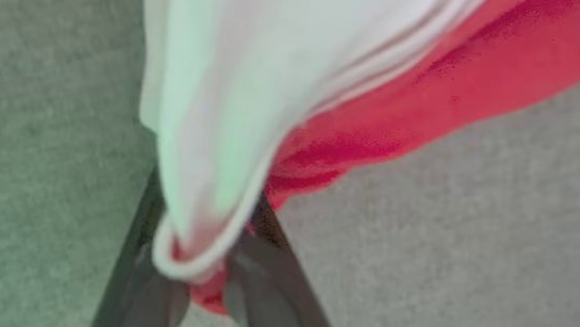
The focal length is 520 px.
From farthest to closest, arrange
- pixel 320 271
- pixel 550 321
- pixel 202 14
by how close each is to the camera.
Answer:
pixel 550 321 > pixel 320 271 > pixel 202 14

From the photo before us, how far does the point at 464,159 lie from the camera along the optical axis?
0.12 meters

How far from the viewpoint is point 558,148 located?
125 millimetres

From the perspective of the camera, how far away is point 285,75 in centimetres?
8.6

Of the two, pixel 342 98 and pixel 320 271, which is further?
pixel 320 271

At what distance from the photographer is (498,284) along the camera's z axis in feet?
0.46

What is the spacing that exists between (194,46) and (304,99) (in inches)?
0.83

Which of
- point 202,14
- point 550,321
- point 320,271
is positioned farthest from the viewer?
point 550,321

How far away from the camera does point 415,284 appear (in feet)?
0.44

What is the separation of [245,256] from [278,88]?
0.093ft

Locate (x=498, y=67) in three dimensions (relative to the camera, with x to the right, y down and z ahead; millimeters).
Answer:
(41, -19, 107)

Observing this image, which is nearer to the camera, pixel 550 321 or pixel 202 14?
pixel 202 14

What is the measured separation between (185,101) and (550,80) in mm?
77

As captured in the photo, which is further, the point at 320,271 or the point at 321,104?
the point at 320,271

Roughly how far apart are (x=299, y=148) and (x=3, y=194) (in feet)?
0.18

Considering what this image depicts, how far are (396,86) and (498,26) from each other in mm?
23

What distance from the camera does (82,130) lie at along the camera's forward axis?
87 millimetres

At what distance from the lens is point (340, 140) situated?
0.10m

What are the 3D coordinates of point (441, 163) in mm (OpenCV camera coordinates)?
(32, -1, 118)

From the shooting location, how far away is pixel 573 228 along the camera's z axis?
140mm

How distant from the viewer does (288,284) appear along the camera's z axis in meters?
0.07

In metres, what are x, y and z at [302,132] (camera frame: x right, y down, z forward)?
(0.002, -0.006, 0.096)
